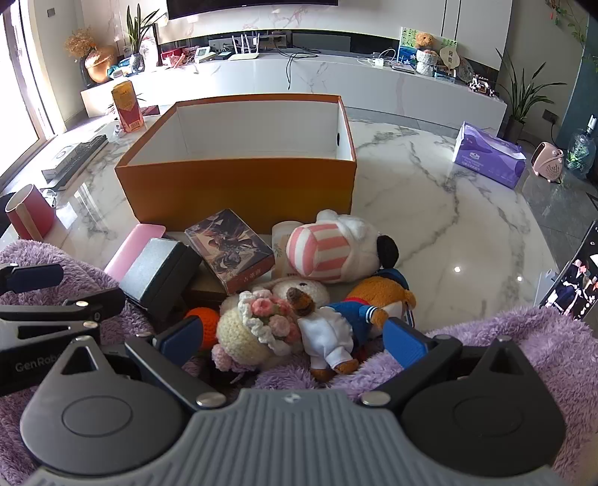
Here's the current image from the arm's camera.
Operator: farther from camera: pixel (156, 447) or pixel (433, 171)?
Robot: Pixel (433, 171).
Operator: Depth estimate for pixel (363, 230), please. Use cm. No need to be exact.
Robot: 27 centimetres.
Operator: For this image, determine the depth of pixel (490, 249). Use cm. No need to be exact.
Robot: 35 centimetres.
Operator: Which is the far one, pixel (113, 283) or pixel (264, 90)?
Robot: Pixel (264, 90).
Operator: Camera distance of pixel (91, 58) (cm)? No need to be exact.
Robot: 143 centimetres.
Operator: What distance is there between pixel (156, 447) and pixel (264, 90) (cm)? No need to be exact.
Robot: 197 centimetres.
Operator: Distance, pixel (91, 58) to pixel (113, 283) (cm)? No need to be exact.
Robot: 252 centimetres.
